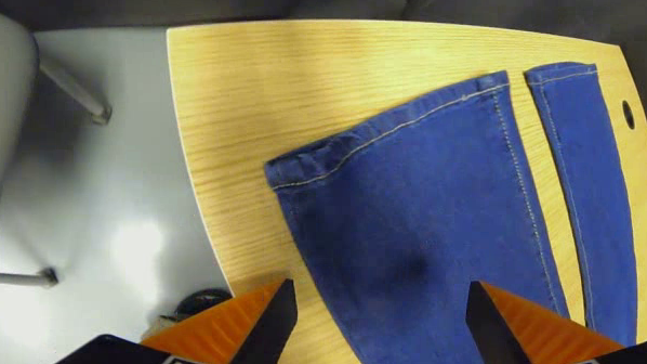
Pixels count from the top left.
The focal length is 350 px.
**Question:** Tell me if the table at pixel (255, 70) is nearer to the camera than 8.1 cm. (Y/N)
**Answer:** N

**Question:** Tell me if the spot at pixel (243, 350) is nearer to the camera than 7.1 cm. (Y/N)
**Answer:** N

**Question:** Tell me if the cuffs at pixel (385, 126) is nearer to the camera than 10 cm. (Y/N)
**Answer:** N

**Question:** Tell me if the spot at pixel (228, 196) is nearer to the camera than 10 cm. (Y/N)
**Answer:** N

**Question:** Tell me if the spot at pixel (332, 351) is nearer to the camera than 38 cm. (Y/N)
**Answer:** Y

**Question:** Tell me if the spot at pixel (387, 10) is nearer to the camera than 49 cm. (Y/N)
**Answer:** N

